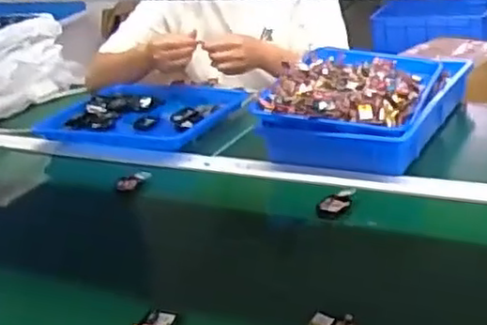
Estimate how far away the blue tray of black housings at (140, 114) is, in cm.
126.3
